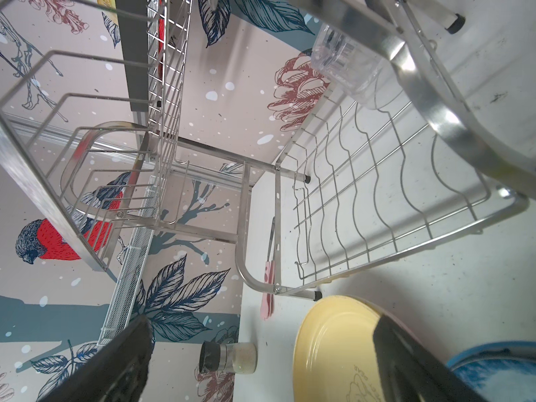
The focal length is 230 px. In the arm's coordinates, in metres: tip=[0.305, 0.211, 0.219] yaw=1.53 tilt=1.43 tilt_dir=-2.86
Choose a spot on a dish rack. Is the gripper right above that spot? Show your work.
Dish rack: at (328, 186)
Where the gripper would land: (529, 361)
Error right in the picture ≈ -0.122 m
Error up in the picture ≈ 0.274 m
Picture right, in the arm's axes = (cos(yaw), sin(yaw)) = (cos(1.53), sin(1.53)) = (0.041, 0.999)
Picture up, in the arm's axes = (-sin(yaw), cos(yaw)) = (-0.999, 0.041)
Move = error right · picture right + error up · picture up = -0.122 · (0.041, 0.999) + 0.274 · (-0.999, 0.041) = (-0.279, -0.111) m
Goal = tip + move = (0.305, 0.211) + (-0.279, -0.111) = (0.026, 0.100) m
Length of the move = √((-0.279)² + (-0.111)²) = 0.300 m
Lined up (within 0.02 m)? 0.300 ≥ 0.02, so no
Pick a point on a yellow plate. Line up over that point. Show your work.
Yellow plate: at (335, 352)
Where the gripper would land: (529, 361)
Error right in the picture ≈ -0.172 m
Error up in the picture ≈ 0.033 m
Picture right, in the arm's axes = (cos(yaw), sin(yaw)) = (cos(1.53), sin(1.53)) = (0.041, 0.999)
Picture up, in the arm's axes = (-sin(yaw), cos(yaw)) = (-0.999, 0.041)
Move = error right · picture right + error up · picture up = -0.172 · (0.041, 0.999) + 0.033 · (-0.999, 0.041) = (-0.040, -0.170) m
Goal = tip + move = (0.305, 0.211) + (-0.040, -0.170) = (0.265, 0.041) m
Length of the move = √((-0.040)² + (-0.170)²) = 0.175 m
Lined up before moving (within 0.02 m)? 0.175 ≥ 0.02, so no
